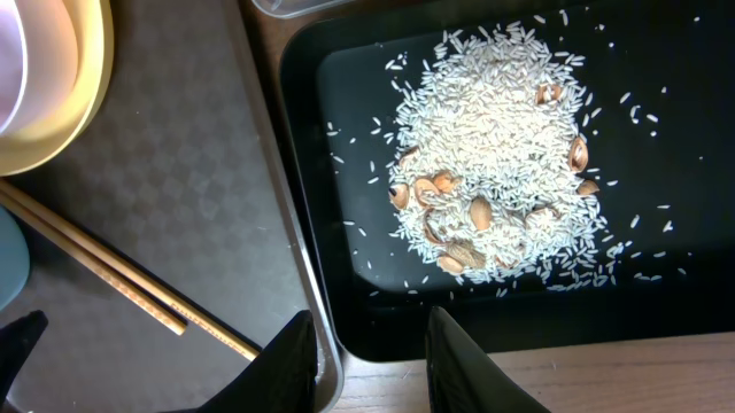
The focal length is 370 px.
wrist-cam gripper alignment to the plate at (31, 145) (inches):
left by 8.3 / up by 0.4
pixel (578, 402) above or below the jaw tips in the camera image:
below
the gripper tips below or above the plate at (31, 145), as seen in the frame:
below
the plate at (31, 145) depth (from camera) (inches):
9.1
